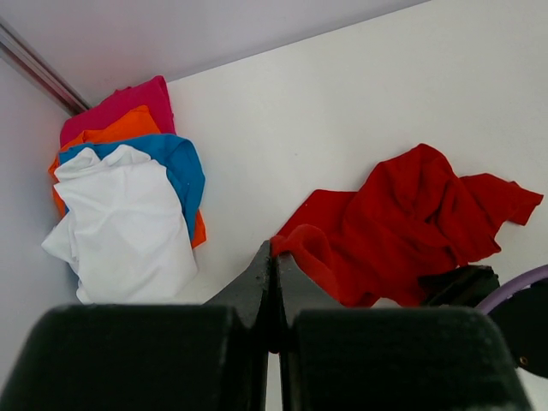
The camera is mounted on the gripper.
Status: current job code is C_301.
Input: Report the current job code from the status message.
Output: The current job code is C_301.
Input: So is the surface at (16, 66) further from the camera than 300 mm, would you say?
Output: Yes
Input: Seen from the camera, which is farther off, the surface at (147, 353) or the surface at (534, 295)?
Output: The surface at (534, 295)
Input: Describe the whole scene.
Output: A dark gripper reaches over a white surface towards a crumpled red piece of fabric. To the left, a stack of pink, orange, blue and white fabrics sits in a corner against pale walls.
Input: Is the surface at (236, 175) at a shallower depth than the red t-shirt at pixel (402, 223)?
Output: No
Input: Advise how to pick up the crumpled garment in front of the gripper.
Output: Pinch a raised fold and lift gently.
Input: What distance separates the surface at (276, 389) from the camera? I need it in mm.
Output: About 68 mm
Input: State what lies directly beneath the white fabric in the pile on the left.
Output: The blue fabric is directly under the white one.
